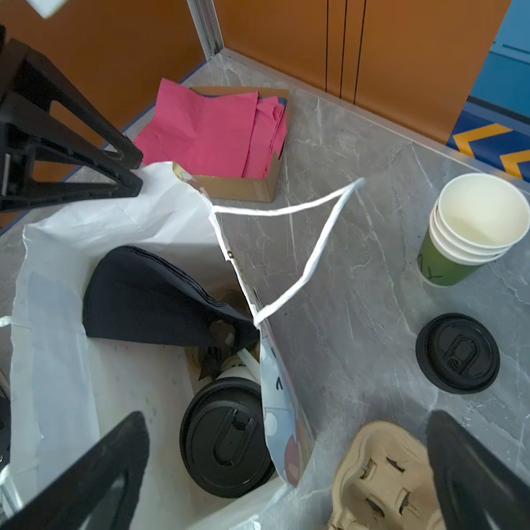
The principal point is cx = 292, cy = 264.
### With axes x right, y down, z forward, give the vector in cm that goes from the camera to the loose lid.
(20.4, 10.6, 35.4)

